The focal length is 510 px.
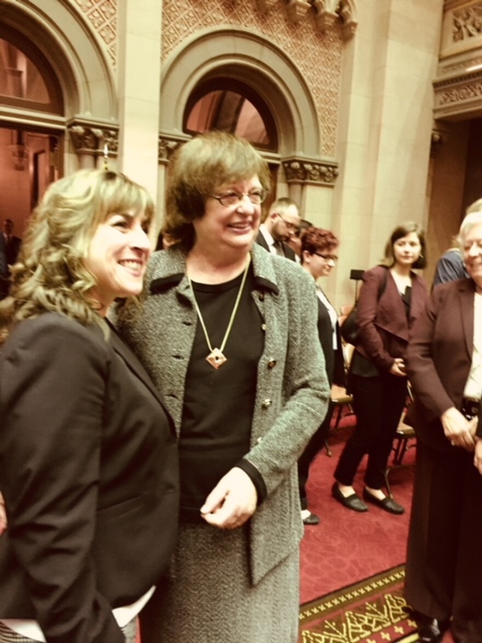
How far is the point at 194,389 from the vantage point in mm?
1278

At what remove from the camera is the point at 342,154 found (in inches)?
256

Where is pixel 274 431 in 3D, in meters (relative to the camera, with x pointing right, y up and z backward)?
(0.08, -0.27, -1.28)

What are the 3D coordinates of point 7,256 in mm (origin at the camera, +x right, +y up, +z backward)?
(-2382, 666, -5262)

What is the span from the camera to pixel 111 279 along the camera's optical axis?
1089 mm

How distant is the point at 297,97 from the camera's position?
612 centimetres

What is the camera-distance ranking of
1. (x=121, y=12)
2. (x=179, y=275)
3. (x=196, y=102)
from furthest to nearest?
1. (x=196, y=102)
2. (x=121, y=12)
3. (x=179, y=275)

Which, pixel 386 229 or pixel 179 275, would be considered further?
pixel 386 229

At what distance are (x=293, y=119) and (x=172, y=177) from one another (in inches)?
209

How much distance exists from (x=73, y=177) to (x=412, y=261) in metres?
2.61

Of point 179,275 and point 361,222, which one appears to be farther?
point 361,222

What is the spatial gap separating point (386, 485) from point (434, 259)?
5136 mm

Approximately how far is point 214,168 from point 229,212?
0.38ft

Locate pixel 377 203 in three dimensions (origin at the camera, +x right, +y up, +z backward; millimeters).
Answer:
(1743, 1502, -6566)

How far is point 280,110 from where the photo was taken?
6230 mm

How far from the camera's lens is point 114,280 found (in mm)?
1091

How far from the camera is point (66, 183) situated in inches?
42.9

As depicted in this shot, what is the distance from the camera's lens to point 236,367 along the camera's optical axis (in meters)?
1.29

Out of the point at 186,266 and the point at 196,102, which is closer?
the point at 186,266

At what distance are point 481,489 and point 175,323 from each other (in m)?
1.57

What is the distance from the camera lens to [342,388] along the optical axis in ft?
15.0

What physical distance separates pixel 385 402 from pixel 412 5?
5.49 m

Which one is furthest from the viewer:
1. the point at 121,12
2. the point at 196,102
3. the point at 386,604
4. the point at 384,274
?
the point at 196,102
